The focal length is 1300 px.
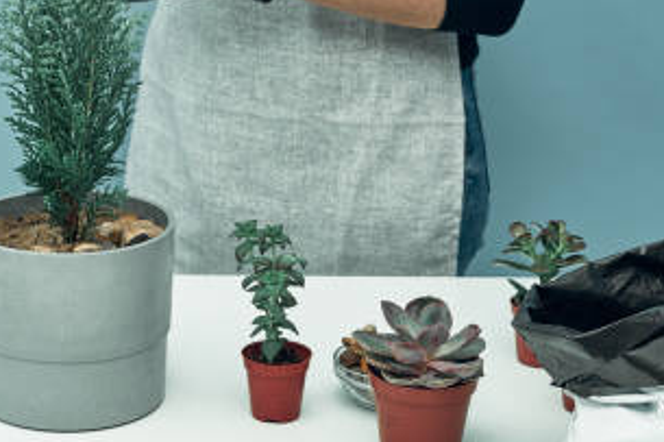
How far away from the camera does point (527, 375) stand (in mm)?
1235

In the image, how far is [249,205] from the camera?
5.76 feet

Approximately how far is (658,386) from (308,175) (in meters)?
0.87

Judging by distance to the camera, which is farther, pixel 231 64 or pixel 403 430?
pixel 231 64

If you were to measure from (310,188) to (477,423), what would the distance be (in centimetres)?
66

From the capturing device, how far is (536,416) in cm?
115

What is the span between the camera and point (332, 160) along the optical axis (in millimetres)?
1734

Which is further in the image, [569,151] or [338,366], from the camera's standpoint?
[569,151]

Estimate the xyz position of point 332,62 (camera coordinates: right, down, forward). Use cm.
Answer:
(0, -21, 170)

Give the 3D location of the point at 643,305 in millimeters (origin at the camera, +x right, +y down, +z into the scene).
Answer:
(241, 65, 1040)

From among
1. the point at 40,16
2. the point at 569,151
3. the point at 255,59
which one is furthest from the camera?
the point at 569,151

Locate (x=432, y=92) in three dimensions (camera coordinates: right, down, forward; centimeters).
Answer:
(13, -17, 172)

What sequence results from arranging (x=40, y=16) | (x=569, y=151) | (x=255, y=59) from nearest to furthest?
1. (x=40, y=16)
2. (x=255, y=59)
3. (x=569, y=151)

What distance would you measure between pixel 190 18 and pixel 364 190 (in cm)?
33

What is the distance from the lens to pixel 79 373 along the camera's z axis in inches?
41.5

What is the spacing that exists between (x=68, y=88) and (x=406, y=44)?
2.47ft

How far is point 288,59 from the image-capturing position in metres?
1.70

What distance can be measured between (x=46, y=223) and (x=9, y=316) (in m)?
0.11

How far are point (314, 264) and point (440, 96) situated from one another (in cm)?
28

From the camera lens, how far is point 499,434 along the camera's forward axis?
111 cm

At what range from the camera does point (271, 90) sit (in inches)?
67.4

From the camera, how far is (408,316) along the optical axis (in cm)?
104

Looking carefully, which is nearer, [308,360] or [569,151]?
[308,360]
